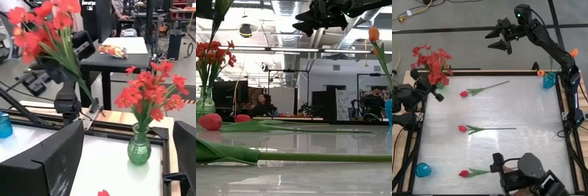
| the red many-bloom spray located at 42,22 target offset from the gripper tips | 0.127 metres to the left, then 0.074 metres up, then 0.220 metres forward |
